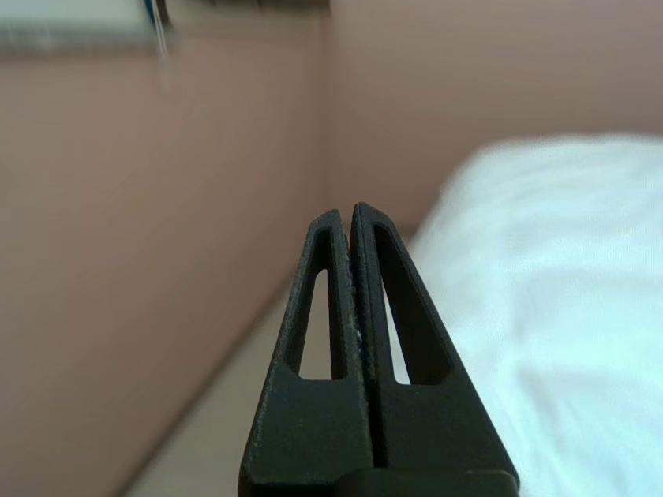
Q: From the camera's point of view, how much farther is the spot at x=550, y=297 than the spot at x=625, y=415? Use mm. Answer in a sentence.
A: The camera's distance to the spot at x=550, y=297 is greater than its distance to the spot at x=625, y=415 by 217 mm.
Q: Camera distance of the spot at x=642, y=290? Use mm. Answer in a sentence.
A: The camera is separated from the spot at x=642, y=290 by 721 mm.
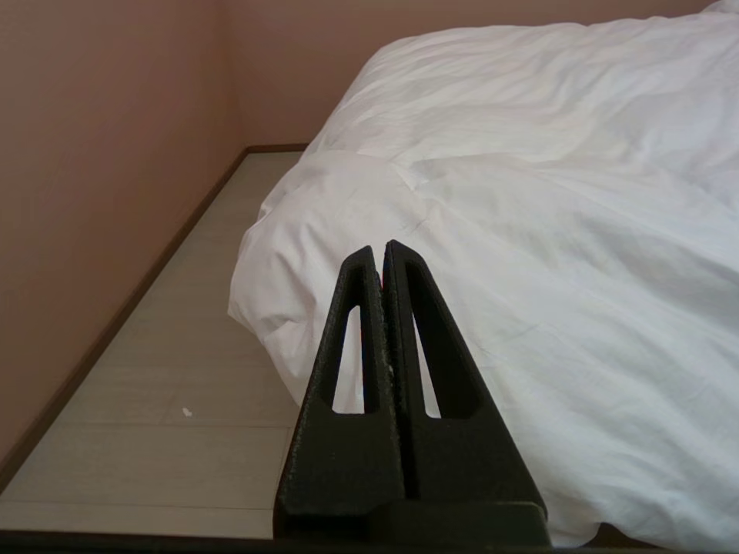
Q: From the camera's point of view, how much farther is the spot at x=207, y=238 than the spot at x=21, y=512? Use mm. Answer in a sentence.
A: The camera's distance to the spot at x=207, y=238 is greater than its distance to the spot at x=21, y=512 by 665 mm.
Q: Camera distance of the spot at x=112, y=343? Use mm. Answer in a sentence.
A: The camera is separated from the spot at x=112, y=343 by 1278 mm.
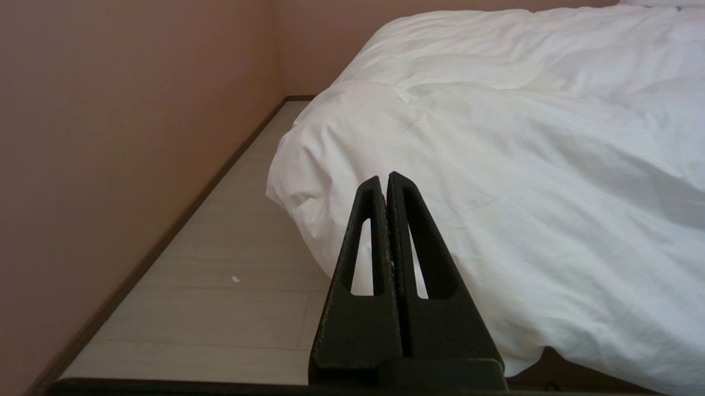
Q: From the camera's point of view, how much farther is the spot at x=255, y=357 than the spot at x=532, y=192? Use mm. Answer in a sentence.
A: The camera's distance to the spot at x=255, y=357 is greater than its distance to the spot at x=532, y=192 by 500 mm.
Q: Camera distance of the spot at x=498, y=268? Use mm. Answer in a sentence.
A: The camera is separated from the spot at x=498, y=268 by 367 mm.
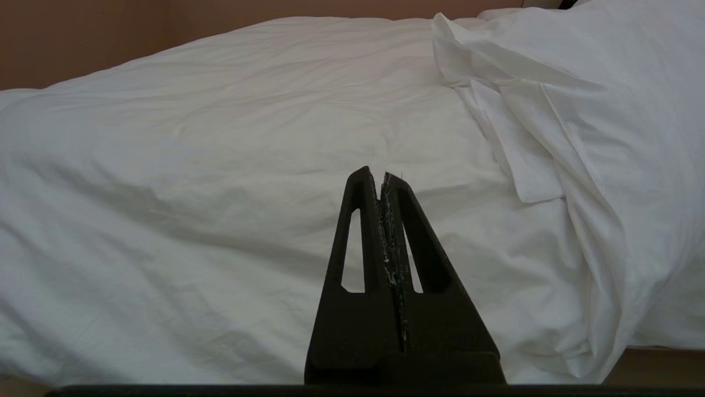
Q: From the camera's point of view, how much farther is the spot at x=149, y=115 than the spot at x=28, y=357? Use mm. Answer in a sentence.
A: The camera's distance to the spot at x=149, y=115 is greater than its distance to the spot at x=28, y=357 by 112 mm.
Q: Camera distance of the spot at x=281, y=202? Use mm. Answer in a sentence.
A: The camera is separated from the spot at x=281, y=202 by 386 mm.
